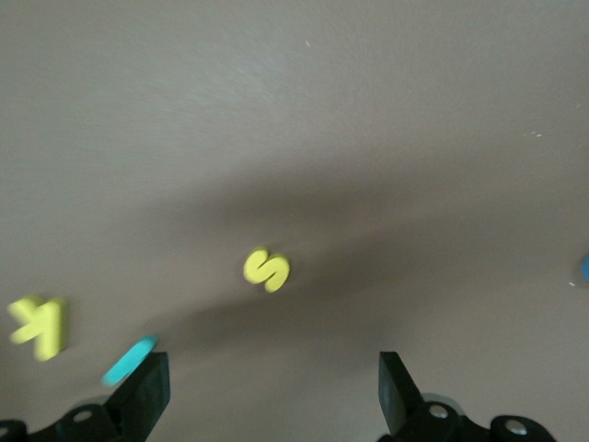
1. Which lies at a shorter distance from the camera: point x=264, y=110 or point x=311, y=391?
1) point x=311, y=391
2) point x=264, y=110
2
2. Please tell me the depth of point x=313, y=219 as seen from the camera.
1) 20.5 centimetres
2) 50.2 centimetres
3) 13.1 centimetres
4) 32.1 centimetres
1
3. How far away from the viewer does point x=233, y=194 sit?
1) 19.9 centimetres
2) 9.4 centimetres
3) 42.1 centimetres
1
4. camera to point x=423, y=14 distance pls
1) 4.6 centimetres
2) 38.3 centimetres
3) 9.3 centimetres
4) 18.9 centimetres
4
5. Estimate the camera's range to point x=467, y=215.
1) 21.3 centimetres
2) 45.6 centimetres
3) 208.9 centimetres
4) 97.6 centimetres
1
